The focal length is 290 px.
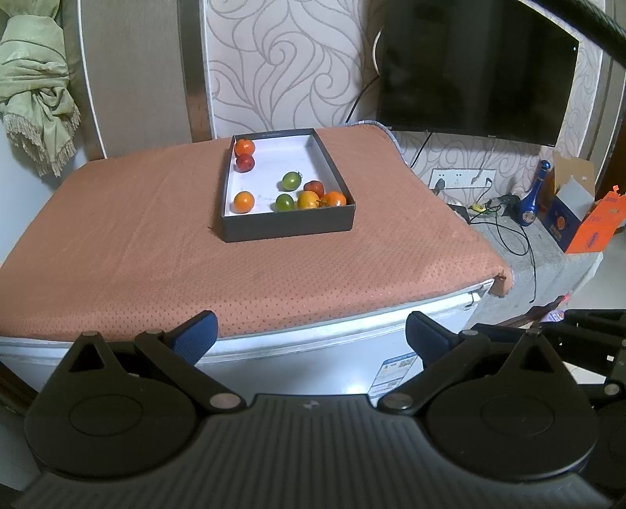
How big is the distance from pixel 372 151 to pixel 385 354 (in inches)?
16.77

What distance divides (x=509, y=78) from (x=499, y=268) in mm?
814

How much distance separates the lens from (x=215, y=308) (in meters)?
0.277

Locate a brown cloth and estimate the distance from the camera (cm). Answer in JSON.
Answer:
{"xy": [117, 251], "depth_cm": 35.0}

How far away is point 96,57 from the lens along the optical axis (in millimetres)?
469

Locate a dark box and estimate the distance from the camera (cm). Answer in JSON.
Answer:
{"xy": [288, 229], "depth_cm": 37.6}

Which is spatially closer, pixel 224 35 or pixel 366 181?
pixel 366 181

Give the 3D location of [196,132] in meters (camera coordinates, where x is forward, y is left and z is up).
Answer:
(0.687, 0.307, 0.301)

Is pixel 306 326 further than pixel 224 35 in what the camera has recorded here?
No

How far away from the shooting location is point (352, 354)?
1.194ft

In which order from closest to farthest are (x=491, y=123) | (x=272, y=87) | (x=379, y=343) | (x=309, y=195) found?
(x=379, y=343) → (x=309, y=195) → (x=272, y=87) → (x=491, y=123)

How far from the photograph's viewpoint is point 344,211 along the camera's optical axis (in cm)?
37.2

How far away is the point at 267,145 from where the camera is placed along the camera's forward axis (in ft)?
1.924

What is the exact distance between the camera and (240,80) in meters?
0.674

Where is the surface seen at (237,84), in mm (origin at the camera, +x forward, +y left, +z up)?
(681, 202, 436)

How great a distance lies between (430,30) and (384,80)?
209mm

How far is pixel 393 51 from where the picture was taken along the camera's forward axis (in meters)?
0.617

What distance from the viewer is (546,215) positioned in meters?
1.047

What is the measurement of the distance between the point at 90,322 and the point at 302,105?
0.737 m
